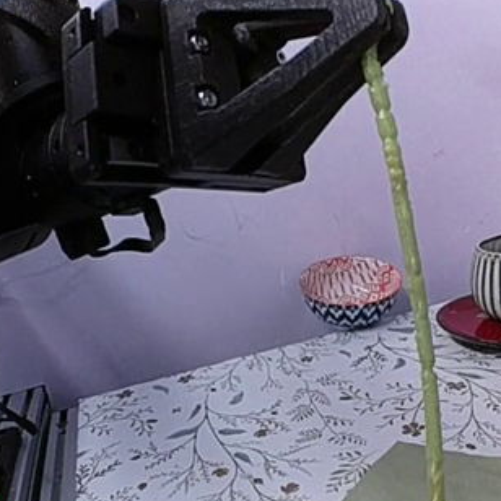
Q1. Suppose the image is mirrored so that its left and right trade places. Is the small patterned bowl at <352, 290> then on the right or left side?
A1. left

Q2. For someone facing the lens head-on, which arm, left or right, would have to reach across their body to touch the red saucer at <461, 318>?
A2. right

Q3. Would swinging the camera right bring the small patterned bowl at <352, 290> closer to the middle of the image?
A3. yes

